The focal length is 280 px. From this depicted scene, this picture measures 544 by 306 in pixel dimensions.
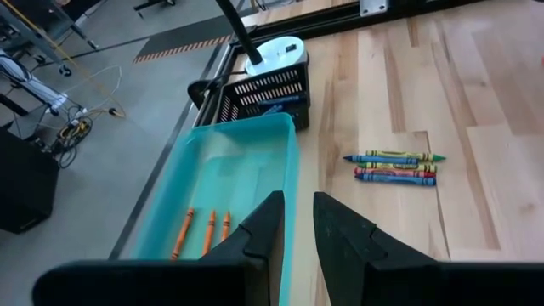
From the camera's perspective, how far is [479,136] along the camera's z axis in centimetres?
33.1

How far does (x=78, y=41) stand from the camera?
409.0 centimetres

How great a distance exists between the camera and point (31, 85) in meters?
2.679

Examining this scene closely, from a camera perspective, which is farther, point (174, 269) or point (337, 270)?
point (337, 270)

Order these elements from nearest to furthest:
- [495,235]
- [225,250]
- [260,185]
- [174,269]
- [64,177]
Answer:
1. [174,269]
2. [225,250]
3. [495,235]
4. [260,185]
5. [64,177]

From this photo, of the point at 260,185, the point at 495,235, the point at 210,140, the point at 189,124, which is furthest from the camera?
the point at 189,124

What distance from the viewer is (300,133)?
435 mm

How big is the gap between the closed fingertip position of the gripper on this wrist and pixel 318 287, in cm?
22.5

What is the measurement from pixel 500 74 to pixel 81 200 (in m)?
2.322

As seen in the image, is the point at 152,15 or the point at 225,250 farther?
the point at 152,15

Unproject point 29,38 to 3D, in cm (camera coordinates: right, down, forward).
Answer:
(-286.5, -136.6, 318.8)

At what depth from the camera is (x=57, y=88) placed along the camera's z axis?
3307 mm

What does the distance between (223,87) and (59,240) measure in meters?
1.934

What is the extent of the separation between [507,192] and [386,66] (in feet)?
0.854

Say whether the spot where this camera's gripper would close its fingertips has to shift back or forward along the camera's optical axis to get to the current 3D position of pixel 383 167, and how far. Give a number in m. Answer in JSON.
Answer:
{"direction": "forward", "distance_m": 0.235}

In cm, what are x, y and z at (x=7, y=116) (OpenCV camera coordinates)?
(-284.1, -41.1, 289.9)

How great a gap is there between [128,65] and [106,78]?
0.283 metres

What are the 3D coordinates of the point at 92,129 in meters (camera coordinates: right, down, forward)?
(-1.650, -0.235, 2.471)

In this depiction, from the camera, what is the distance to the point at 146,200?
1.698 metres

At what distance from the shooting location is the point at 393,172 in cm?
33.5

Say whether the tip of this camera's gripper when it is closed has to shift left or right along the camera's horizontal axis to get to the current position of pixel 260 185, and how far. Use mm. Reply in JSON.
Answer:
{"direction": "left", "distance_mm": 30}

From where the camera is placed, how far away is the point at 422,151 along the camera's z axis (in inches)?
13.58

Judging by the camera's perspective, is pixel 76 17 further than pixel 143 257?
Yes

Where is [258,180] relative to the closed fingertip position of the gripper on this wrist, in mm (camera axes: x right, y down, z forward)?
(-33, 18, 296)

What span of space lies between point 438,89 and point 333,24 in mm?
260

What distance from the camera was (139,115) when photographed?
91.98 inches

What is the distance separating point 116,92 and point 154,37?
93.3cm
